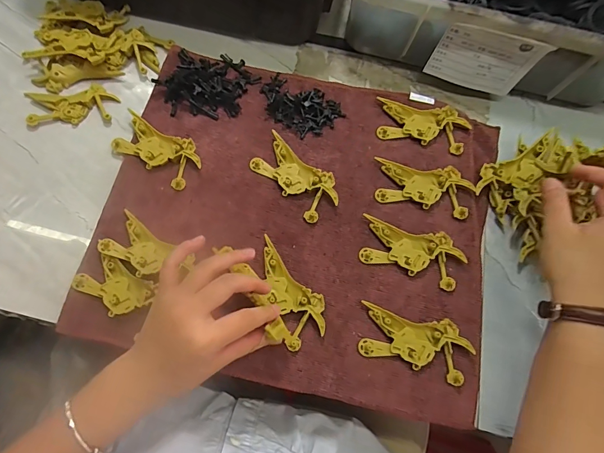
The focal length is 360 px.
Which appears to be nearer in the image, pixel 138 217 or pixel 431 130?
pixel 138 217

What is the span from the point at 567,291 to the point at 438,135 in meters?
0.205

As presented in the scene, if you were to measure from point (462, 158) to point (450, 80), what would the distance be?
0.323 feet

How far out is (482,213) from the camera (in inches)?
16.36

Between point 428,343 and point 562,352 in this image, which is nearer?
point 562,352

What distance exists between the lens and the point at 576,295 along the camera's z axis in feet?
1.010

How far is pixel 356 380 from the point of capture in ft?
1.130

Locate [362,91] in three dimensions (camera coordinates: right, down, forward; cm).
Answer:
(7.0, -16.0, 44.2)

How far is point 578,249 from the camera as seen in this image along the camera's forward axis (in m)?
0.313

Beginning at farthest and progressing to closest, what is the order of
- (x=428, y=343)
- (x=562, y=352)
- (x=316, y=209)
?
(x=316, y=209) → (x=428, y=343) → (x=562, y=352)

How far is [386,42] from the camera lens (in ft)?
1.452

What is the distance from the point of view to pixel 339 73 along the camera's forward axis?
1.493 feet

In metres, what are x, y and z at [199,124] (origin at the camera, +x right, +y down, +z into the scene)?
(-0.117, -0.115, 0.401)

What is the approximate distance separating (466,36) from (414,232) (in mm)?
217

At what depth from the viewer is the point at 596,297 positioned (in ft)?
0.995

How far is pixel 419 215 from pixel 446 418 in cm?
19.4

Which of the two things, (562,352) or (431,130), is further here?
(431,130)

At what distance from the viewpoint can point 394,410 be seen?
34.3 cm

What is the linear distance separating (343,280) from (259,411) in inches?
6.96

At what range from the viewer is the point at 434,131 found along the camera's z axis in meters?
0.426

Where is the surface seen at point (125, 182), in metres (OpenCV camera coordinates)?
(-0.188, -0.046, 0.368)

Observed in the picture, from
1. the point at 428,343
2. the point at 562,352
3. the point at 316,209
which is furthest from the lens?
the point at 316,209

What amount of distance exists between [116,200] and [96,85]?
14.7cm
